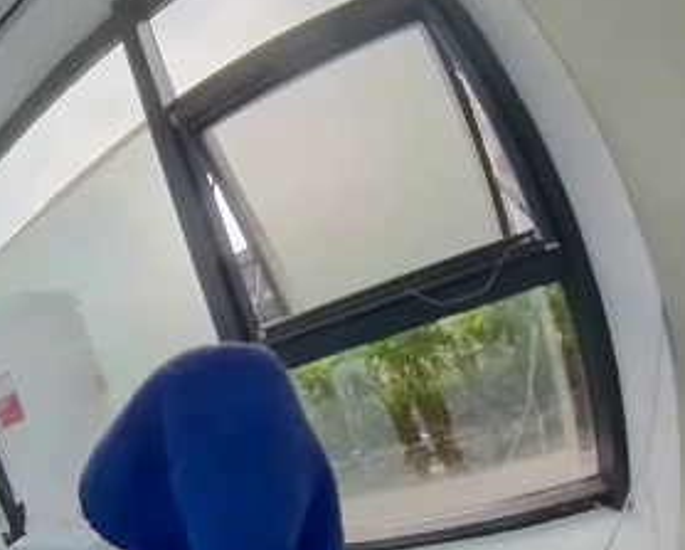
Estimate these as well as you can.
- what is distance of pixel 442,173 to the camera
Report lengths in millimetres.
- 1207 millimetres
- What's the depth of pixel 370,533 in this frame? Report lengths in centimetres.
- 96.5 centimetres
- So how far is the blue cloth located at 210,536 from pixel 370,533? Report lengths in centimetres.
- 116.7 centimetres
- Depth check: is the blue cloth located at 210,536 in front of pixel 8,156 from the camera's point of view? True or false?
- true
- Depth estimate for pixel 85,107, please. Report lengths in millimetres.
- 1294 millimetres
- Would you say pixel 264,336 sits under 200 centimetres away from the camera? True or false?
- true
